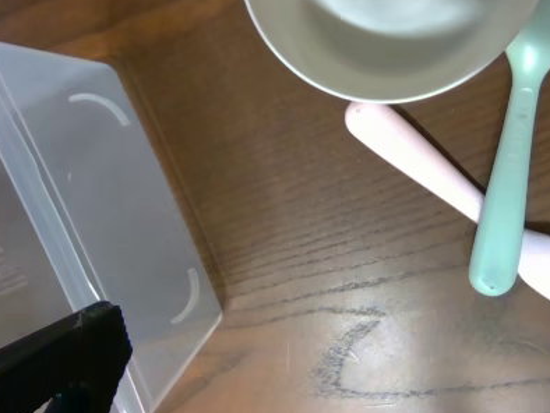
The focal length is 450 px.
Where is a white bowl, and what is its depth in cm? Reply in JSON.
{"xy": [391, 9], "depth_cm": 21.6}
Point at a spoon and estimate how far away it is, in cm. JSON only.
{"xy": [543, 41], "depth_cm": 19.9}
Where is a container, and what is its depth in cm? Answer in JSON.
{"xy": [41, 230], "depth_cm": 15.0}
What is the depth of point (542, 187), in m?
0.216
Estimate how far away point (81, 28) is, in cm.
25.0
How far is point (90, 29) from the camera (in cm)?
24.9
